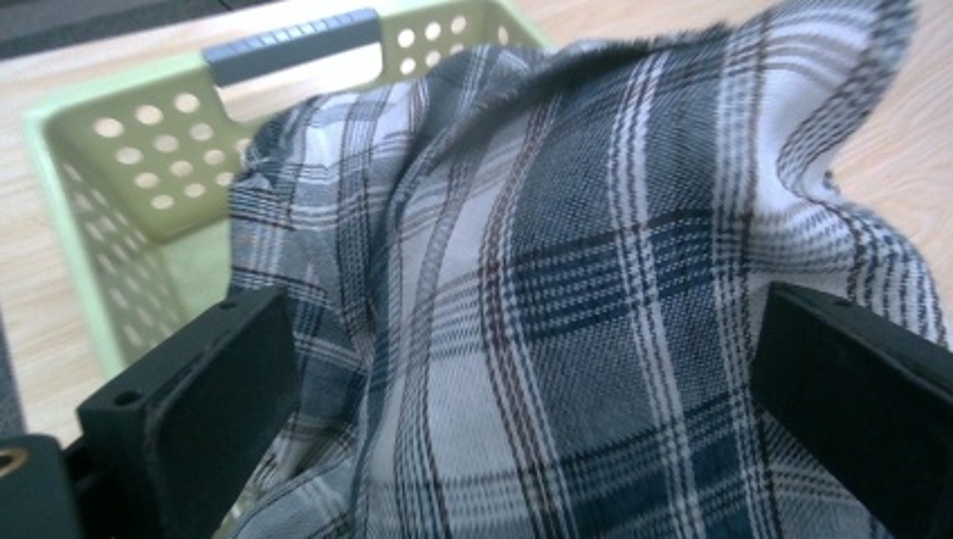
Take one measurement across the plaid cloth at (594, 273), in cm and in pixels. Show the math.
Actual span ≈ 17.0 cm
Edge pixels: (234, 280), (924, 267)
Apparent span = sqrt((924 - 234)^2 + (280 - 267)^2) = 690 px
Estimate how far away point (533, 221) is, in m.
0.094
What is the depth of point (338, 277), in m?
0.168
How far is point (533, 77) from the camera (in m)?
0.109
